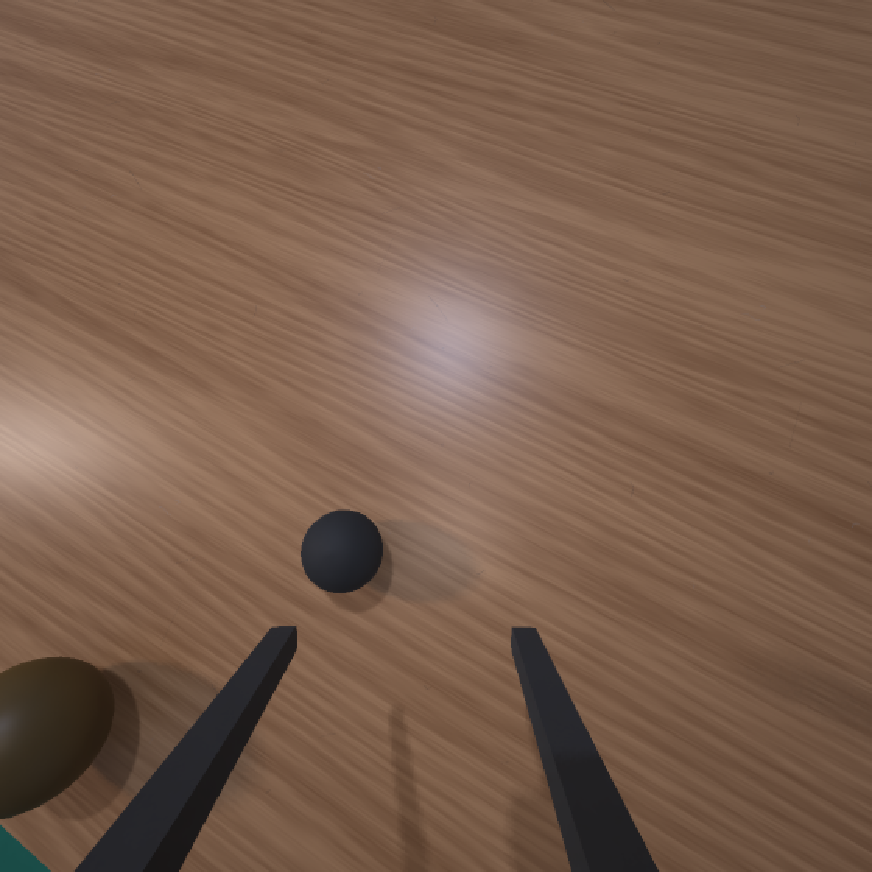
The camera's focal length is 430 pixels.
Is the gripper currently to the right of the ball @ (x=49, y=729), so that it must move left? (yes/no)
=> Yes.
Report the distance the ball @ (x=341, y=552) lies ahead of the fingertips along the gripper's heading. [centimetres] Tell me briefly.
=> Still 8.2 centimetres.
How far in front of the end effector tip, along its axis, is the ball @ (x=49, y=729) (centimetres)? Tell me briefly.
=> Roughly 6.3 centimetres.
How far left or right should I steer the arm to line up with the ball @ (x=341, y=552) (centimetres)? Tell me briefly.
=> Something like 3.7 centimetres to the left.
